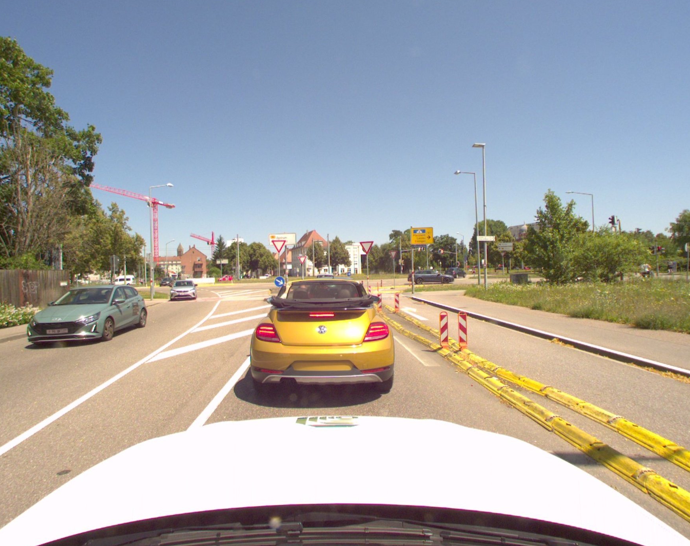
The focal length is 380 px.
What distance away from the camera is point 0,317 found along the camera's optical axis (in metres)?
12.0

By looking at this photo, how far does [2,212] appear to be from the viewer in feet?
55.8

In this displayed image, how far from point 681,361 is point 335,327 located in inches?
213

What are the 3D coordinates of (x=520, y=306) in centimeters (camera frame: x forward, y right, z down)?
(1446, 637, 120)

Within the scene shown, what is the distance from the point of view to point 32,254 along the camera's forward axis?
16332 mm

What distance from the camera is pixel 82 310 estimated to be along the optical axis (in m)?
9.56

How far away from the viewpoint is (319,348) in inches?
174

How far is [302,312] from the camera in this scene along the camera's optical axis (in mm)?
4635

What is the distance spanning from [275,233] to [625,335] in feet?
67.3

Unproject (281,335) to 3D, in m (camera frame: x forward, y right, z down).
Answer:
(4.46, -0.76, 0.73)

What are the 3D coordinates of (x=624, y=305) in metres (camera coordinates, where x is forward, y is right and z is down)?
(11.73, 8.10, 0.92)

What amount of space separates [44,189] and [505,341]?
65.3 feet

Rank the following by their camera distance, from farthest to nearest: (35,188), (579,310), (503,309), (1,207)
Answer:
(1,207) → (35,188) → (503,309) → (579,310)

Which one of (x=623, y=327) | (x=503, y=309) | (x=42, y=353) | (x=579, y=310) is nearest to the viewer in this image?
(x=42, y=353)

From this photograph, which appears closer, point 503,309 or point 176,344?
point 176,344

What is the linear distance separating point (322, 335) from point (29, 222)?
18.9 metres

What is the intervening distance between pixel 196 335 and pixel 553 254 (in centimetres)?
2169

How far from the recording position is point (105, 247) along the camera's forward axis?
119ft

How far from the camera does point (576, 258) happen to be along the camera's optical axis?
2461cm

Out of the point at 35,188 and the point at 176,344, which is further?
the point at 35,188

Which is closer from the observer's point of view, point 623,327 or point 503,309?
point 623,327

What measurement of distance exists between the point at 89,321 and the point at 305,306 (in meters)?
7.74

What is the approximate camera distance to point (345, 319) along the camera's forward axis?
4.61 metres
